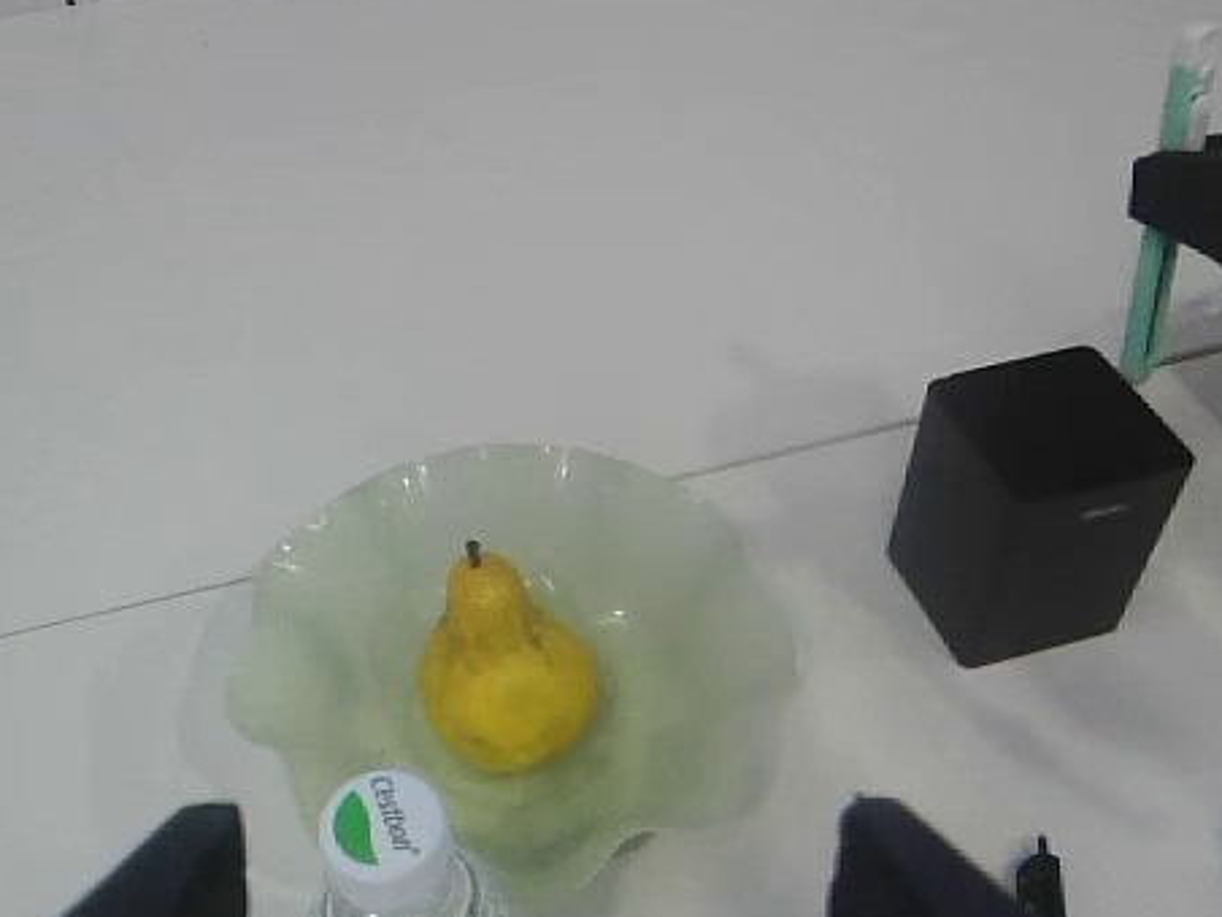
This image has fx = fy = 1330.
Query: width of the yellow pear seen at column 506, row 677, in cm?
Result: 6.8
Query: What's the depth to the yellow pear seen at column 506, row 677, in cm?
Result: 49.8
